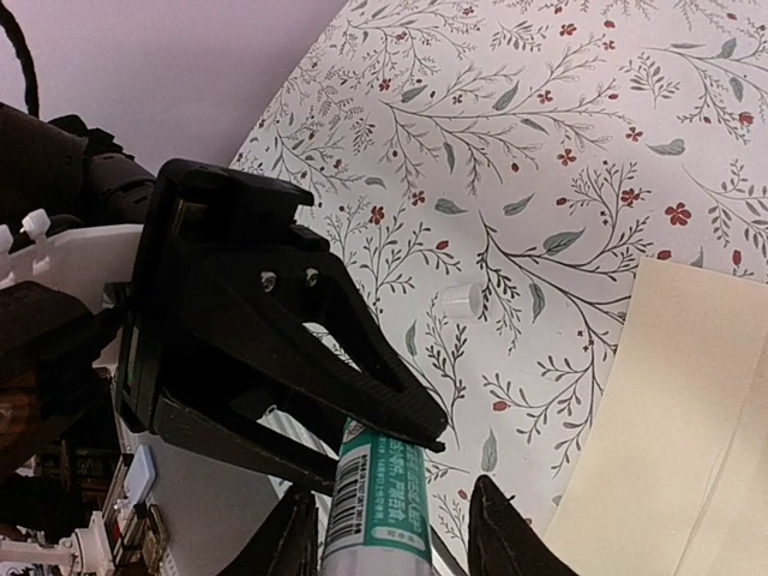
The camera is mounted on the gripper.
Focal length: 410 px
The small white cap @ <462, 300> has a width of 0.03 meters.
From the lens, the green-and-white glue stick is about 0.07 meters away.
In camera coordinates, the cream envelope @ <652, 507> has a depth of 0.18 meters.
